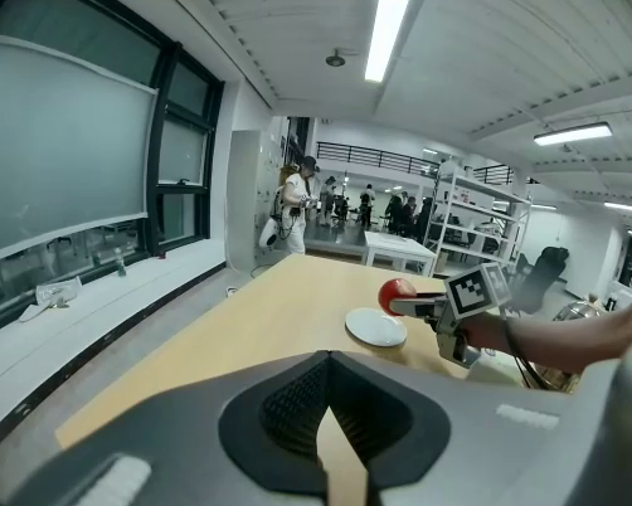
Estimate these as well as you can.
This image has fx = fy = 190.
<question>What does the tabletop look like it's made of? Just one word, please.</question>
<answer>Wood</answer>
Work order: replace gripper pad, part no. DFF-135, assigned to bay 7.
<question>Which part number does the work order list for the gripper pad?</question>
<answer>DFF-135</answer>
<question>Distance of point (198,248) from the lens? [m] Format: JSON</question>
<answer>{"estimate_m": 2.09}</answer>
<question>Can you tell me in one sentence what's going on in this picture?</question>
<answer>A hand-held gripper with a patterned marker holds a round red object near a white plate on a table, in a large indoor workspace with people in the background.</answer>
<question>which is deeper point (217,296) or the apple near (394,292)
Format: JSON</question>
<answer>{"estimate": "point (217,296)"}</answer>
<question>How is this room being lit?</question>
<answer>Bright tube-style lights on the ceiling light the room.</answer>
